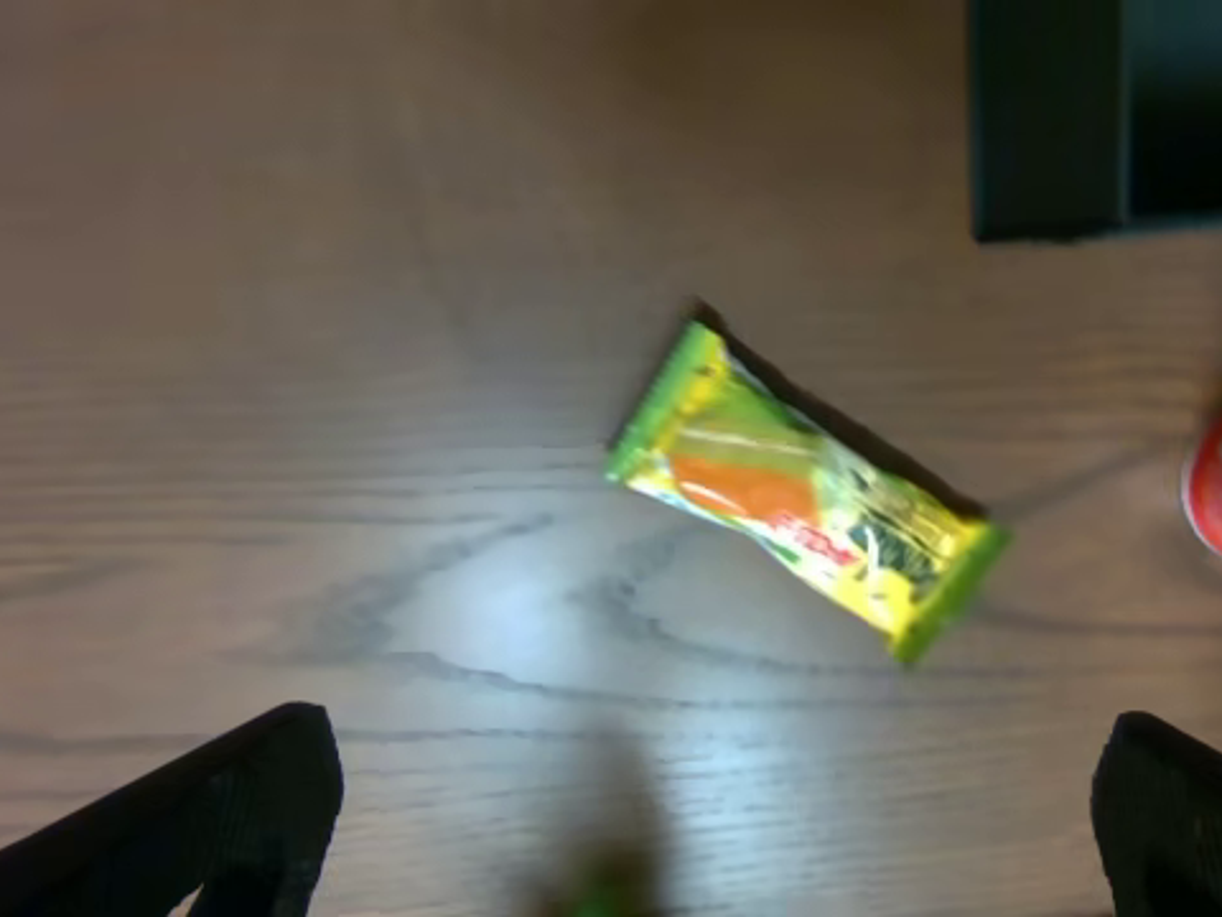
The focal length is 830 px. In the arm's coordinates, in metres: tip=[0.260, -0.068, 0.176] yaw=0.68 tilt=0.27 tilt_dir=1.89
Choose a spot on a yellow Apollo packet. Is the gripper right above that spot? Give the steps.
Yellow Apollo packet: at (724, 454)
Where the gripper would land: (656, 458)
Error right in the image ≈ 0.021 m
Error up in the image ≈ 0.002 m
Image right, in the arm's axes = (cos(yaw), sin(yaw)) = (cos(0.68), sin(0.68)) = (0.778, 0.629)
Image up, in the arm's axes = (-sin(yaw), cos(yaw)) = (-0.629, 0.778)
Move = error right × image right + error up × image up = 0.021 × (0.778, 0.629) + 0.002 × (-0.629, 0.778) = (0.015, 0.015) m
Goal = tip + move = (0.260, -0.068) + (0.015, 0.015) = (0.275, -0.053) m
Length of the move = √(0.015² + 0.015²) = 0.021 m
Lined up (within 0.02 m)? 0.021 ≥ 0.02, so no
